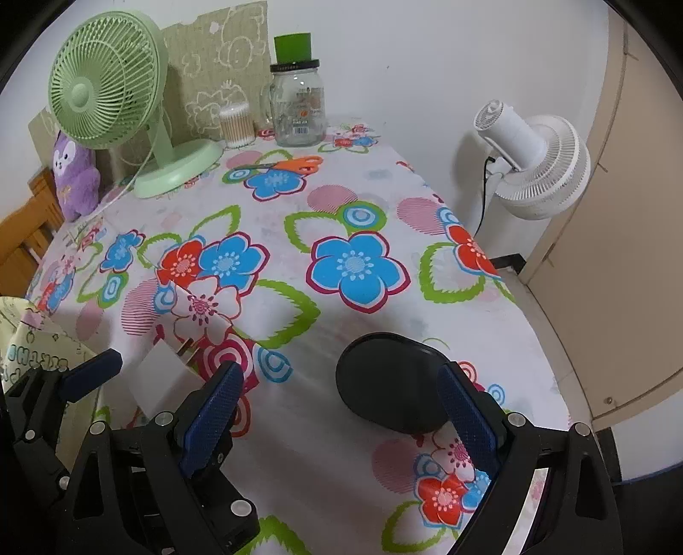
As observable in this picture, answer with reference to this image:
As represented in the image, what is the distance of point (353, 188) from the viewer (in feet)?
0.918

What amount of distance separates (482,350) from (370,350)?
85 mm

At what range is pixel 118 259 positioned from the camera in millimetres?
230

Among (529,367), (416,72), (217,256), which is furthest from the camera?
(416,72)

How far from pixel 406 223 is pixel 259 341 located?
0.170 metres

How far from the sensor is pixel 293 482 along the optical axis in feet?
0.390

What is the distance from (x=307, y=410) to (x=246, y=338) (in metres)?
0.066

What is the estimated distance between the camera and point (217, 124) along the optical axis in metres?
0.397

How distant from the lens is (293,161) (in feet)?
1.069

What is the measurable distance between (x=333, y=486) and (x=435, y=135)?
2.226ft

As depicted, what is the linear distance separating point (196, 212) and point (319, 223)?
0.155 m

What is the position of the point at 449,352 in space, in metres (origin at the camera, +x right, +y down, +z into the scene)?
(0.075, 0.041, 0.164)

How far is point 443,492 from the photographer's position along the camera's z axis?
0.110 m

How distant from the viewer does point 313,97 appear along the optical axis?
0.981 feet

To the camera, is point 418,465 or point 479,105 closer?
point 418,465

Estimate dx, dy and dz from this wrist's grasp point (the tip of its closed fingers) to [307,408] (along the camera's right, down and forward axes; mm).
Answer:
(-20, 33, 17)

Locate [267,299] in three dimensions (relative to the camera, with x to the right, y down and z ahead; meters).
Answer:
(-0.054, 0.006, 0.193)

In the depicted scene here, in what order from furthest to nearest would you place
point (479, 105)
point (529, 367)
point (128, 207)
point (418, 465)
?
point (479, 105) → point (128, 207) → point (529, 367) → point (418, 465)

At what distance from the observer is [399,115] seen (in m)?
0.470

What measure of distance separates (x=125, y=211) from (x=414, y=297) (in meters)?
0.424

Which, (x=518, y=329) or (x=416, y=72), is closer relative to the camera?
(x=518, y=329)

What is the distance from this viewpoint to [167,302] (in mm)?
194

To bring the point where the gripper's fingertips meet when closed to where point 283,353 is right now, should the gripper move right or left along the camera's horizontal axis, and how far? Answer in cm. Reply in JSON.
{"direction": "left", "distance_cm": 3.8}

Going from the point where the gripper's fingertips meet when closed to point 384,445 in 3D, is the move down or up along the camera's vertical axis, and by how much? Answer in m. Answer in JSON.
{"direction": "down", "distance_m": 0.051}

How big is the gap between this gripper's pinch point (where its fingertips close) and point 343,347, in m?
0.041

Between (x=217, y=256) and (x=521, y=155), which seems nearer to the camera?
(x=217, y=256)

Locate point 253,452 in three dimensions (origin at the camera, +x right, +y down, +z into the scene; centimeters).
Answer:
(-5.0, 9.4, 12.9)
